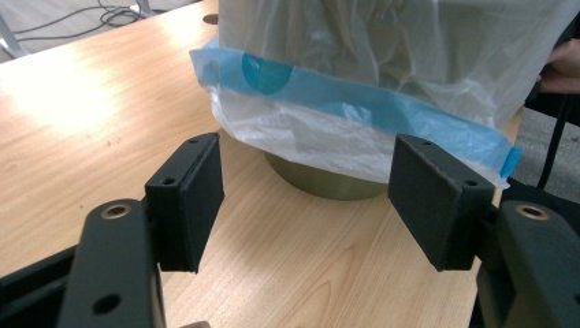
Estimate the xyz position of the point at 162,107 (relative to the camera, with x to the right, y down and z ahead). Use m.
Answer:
(-0.154, -0.069, 0.358)

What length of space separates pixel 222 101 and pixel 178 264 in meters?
0.138

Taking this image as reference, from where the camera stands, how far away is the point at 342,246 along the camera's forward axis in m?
0.254

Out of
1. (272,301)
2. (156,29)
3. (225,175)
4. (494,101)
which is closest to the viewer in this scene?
(494,101)

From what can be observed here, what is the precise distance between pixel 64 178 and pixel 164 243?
266mm

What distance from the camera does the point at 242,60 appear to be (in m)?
0.189

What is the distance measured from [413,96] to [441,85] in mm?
17

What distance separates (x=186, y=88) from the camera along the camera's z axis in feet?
1.278

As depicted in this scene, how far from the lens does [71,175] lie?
0.279 meters

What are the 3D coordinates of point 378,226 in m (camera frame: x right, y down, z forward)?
(0.081, 0.057, 0.270)

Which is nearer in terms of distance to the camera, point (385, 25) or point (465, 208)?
point (465, 208)

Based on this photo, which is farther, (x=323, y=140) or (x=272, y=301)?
(x=272, y=301)

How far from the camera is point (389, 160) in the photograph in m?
0.190

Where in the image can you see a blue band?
[356, 103]

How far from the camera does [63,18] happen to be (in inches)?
70.91

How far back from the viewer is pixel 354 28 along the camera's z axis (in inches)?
6.37

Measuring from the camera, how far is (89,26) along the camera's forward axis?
5.775 ft
